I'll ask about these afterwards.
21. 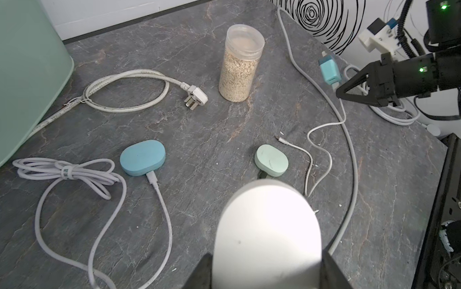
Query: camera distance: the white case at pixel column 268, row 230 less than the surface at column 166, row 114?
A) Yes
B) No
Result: A
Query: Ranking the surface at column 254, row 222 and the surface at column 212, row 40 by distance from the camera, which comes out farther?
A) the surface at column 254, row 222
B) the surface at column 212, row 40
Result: B
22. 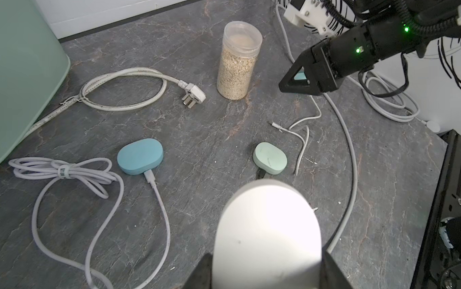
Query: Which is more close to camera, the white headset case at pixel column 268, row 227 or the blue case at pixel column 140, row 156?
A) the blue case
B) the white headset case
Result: B
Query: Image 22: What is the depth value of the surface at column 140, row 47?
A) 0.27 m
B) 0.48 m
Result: B
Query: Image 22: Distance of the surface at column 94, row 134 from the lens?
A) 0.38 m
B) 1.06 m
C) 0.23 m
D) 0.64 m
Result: A
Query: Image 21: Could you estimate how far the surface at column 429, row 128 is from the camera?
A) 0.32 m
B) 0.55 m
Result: B
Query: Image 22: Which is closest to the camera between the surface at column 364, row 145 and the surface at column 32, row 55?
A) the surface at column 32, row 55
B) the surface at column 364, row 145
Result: A
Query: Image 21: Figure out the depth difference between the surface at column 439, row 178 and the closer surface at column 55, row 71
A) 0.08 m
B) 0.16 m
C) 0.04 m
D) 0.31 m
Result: A
